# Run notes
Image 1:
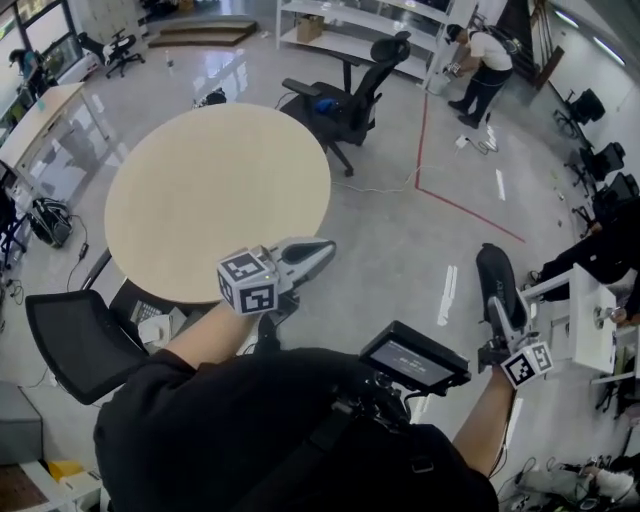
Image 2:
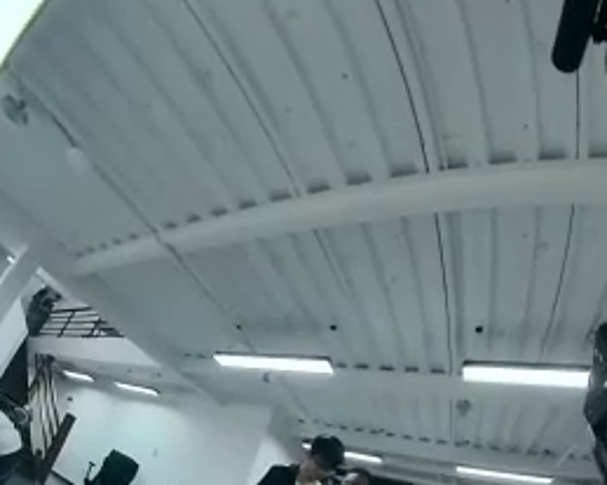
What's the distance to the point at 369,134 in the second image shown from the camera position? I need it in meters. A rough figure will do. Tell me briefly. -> Somewhere near 1.8 m.
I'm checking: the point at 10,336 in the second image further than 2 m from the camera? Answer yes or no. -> Yes
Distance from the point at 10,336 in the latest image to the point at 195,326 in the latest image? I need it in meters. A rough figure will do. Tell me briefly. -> ~2.9 m
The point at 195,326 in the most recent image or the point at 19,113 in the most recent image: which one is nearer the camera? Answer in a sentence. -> The point at 19,113 in the most recent image is closer.
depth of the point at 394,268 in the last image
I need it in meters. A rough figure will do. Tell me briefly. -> 2.4 m from the camera.
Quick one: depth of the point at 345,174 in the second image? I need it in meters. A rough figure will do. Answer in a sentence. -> Its depth is about 2.0 m.
